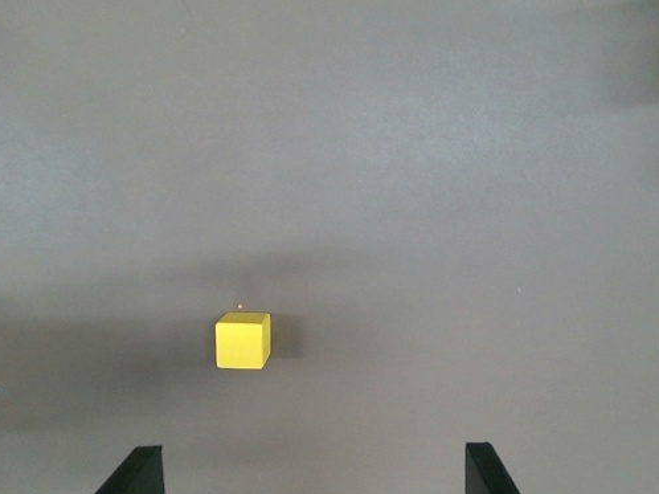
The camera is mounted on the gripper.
Depth-wise, along the approach, the yellow block @ (244, 331) lies in front of the fingers by 359 millimeters.
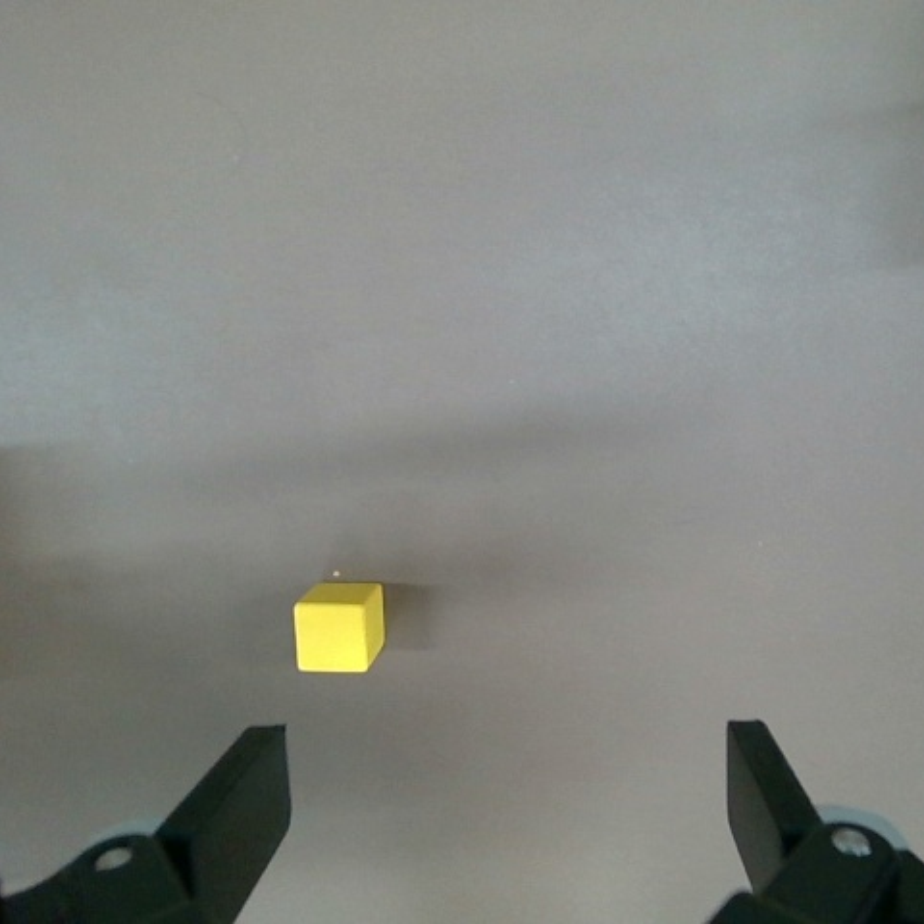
Depth-wise, along the approach, the yellow block @ (341, 624) lies in front of the fingers by 331 millimeters.
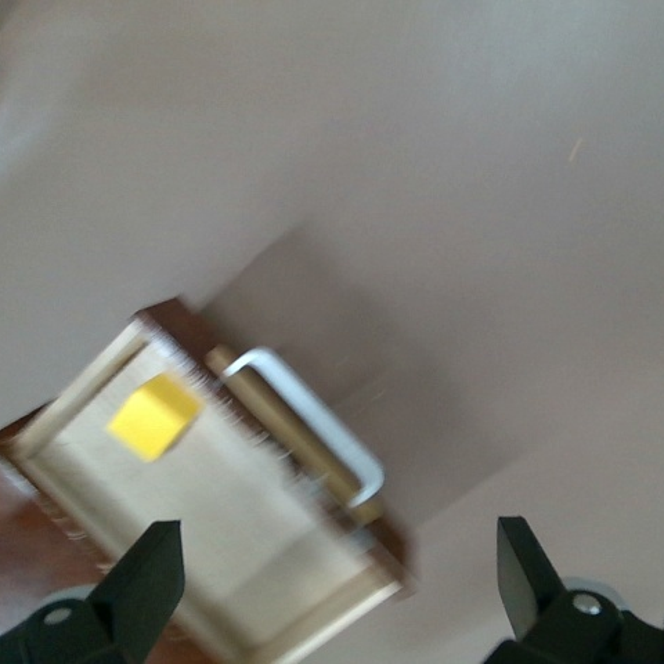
Depth-wise, along the approach, the handle @ (284, 381) lies in front of the fingers by 304 millimeters.
